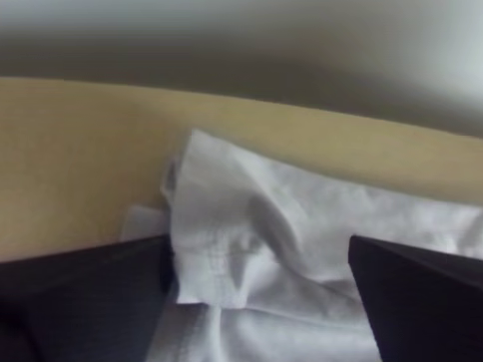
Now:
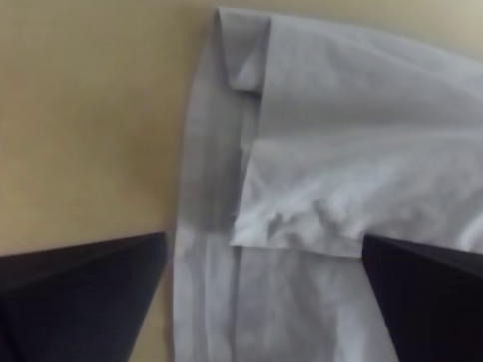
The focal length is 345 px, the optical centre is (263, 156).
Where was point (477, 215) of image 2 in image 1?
out of view
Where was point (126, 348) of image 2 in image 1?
on the gripper
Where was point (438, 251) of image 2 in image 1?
on the gripper
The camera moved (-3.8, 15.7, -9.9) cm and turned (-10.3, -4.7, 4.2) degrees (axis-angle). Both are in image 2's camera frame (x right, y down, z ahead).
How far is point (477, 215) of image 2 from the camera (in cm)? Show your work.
Match in image 1: out of view, so can't triangulate
Depth by eye ≈ 16.9 cm
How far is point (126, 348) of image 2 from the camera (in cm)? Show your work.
Match in image 1: it moves with the camera, so can't triangulate
Depth by eye ≈ 7.7 cm
